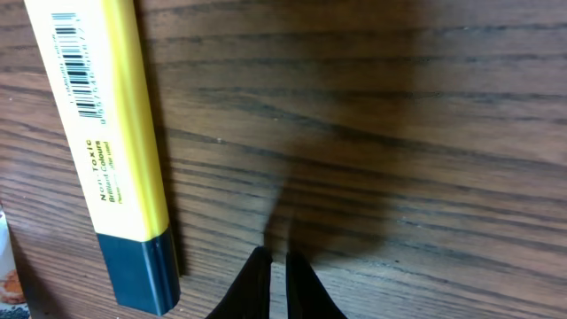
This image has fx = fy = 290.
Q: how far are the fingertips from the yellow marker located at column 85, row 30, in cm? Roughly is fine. 9
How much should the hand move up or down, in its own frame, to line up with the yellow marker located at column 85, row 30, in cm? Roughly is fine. up 7
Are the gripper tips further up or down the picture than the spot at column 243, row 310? up
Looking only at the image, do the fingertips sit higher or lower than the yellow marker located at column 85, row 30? lower
